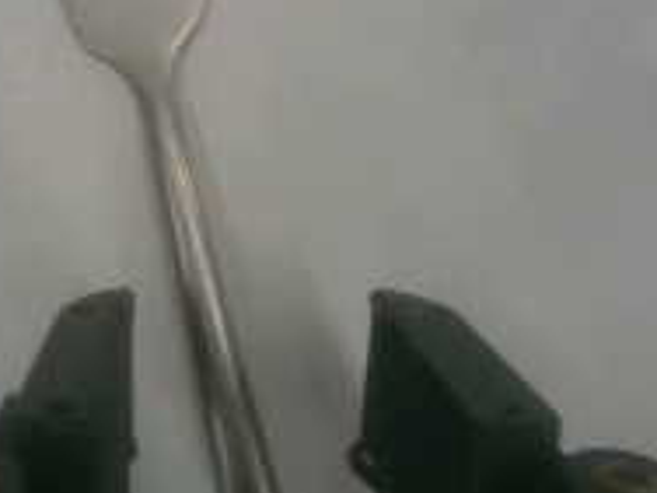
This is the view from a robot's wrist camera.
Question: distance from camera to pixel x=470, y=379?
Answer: 0.080 m

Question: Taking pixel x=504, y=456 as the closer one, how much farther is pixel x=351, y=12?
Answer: 0.056 m

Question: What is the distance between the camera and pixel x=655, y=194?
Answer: 0.136 m

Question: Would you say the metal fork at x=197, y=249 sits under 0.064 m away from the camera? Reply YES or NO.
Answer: NO

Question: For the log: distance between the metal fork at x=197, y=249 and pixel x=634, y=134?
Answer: 0.073 m

